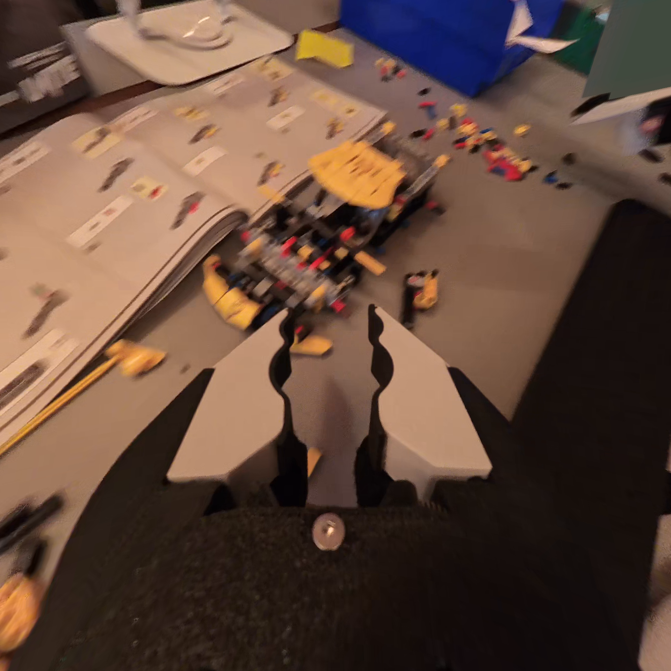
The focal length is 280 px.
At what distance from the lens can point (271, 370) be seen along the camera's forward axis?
0.302ft

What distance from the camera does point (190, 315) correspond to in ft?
0.702

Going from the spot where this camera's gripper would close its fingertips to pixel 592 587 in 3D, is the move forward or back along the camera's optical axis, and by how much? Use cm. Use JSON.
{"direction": "back", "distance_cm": 10.6}

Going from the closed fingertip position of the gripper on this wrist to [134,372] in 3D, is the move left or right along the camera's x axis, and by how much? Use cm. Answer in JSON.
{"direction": "left", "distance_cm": 13.2}

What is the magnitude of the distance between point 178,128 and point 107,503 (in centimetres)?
35.7

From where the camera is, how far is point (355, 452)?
18.9 centimetres

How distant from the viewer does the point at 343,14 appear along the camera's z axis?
45.7cm

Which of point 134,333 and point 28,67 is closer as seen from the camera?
point 134,333

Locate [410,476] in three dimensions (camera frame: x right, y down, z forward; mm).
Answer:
(18, 34, 67)

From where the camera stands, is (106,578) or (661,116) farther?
(661,116)

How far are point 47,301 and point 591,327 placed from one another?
42.0 centimetres

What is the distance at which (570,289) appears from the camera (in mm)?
281

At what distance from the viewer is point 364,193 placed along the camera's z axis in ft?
0.666

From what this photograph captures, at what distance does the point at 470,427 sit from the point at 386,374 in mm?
34

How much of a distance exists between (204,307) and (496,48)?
0.493m

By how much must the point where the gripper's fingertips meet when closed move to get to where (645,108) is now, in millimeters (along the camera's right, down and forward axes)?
(305, -209, 124)

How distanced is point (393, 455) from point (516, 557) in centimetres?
2.9

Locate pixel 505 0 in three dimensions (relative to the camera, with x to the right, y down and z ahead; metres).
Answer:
(0.201, -0.398, 0.334)

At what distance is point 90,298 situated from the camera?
0.651 ft

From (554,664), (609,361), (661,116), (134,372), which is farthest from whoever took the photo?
(661,116)

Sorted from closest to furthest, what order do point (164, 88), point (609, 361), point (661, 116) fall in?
point (609, 361) → point (661, 116) → point (164, 88)

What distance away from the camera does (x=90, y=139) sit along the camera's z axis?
9.86 inches

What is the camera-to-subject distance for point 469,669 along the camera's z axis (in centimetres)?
3.7

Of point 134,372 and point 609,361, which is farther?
point 609,361

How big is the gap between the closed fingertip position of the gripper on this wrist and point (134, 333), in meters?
0.153

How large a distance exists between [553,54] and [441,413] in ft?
2.737

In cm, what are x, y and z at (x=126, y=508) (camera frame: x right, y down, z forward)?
(-4.2, 3.5, 5.6)
